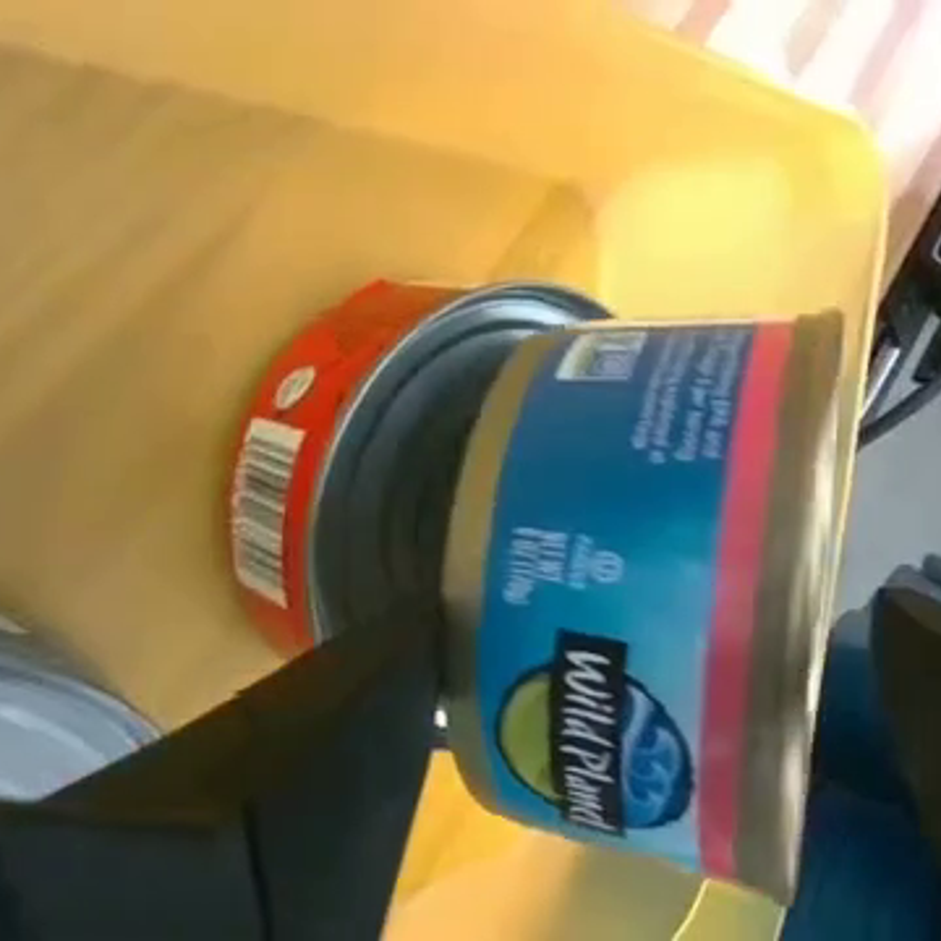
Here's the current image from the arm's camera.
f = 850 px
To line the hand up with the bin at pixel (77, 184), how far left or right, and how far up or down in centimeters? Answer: 8.5 centimetres left, then 5.4 centimetres up
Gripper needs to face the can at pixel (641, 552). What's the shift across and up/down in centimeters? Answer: 0.4 centimetres left, then 1.4 centimetres up
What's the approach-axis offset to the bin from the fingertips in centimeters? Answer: 3.3 centimetres
